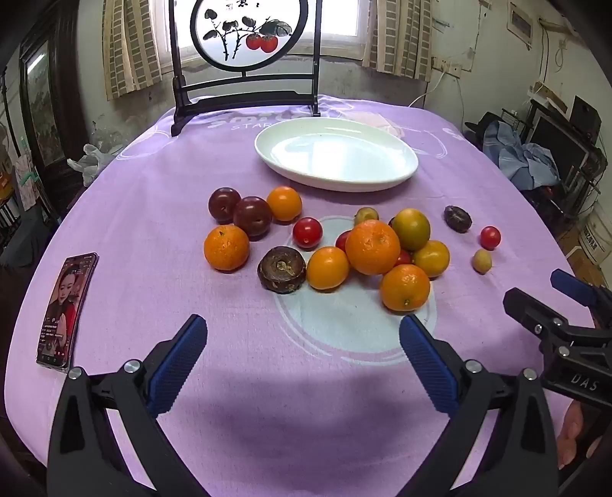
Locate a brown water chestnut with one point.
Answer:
(282, 270)

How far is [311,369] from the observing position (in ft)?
0.521

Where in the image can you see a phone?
[67, 312]

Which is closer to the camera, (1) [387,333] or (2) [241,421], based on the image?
(2) [241,421]

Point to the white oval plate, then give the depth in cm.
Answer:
(398, 180), 26.3 cm

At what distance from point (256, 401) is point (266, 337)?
0.052 meters

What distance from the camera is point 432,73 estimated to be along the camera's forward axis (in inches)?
32.35

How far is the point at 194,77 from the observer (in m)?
0.845

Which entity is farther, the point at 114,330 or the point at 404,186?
the point at 404,186

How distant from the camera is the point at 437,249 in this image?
197 millimetres

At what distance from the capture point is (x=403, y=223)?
19.6cm

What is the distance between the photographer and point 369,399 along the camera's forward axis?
0.142 m

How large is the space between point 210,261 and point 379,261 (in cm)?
14.5

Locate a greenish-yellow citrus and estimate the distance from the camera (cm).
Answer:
(411, 228), 19.3 cm

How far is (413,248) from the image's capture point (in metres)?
0.201

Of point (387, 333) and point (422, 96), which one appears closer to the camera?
point (387, 333)

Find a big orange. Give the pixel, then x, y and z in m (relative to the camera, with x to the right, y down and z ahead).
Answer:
(372, 247), at (0.053, -0.003, 0.173)

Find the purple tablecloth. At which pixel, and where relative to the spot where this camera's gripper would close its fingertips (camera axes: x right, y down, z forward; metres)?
(161, 214), offset (-0.183, -0.083, 0.133)

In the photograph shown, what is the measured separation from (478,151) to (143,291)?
730mm

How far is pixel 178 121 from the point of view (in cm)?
45.2

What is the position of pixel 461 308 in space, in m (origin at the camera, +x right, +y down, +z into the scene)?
(0.157, 0.056, 0.189)

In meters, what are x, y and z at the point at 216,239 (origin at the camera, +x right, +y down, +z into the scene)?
(-0.076, -0.010, 0.199)

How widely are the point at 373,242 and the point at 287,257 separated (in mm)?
74
